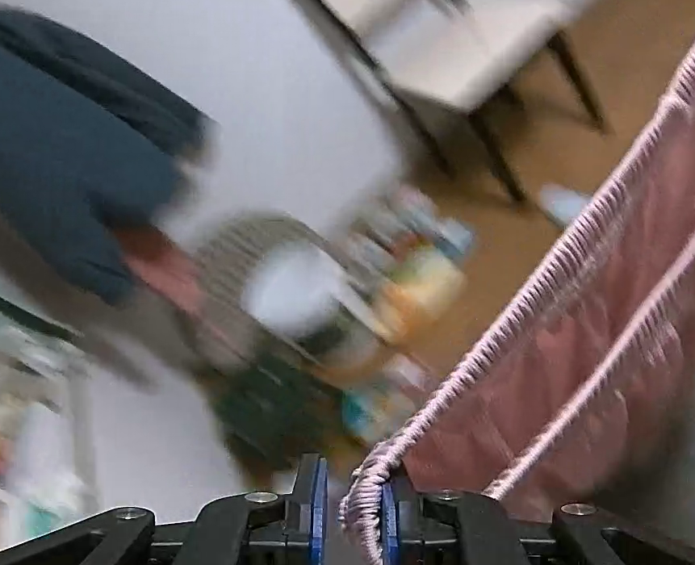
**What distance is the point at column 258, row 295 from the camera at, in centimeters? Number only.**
159

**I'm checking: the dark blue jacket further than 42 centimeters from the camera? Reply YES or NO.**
YES

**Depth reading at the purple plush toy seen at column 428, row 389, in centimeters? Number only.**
purple plush toy not visible

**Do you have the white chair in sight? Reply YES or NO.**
YES

